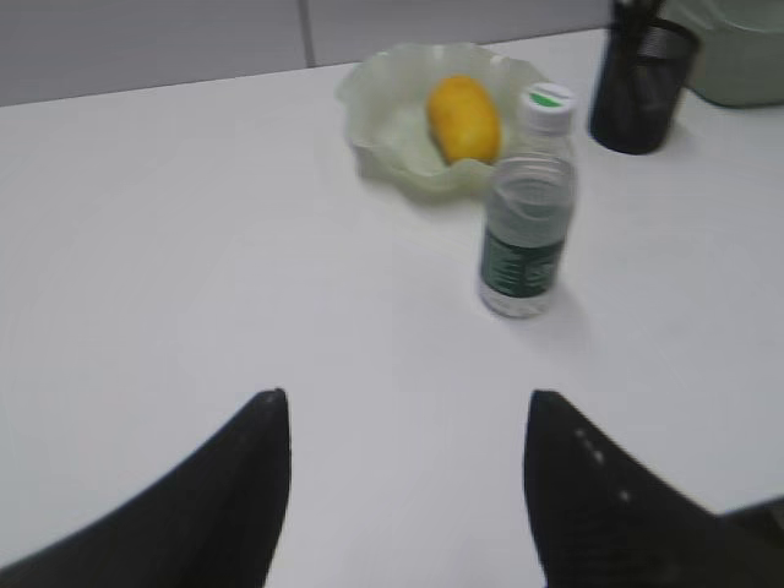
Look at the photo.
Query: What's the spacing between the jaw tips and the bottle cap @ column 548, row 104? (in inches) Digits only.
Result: 10.4
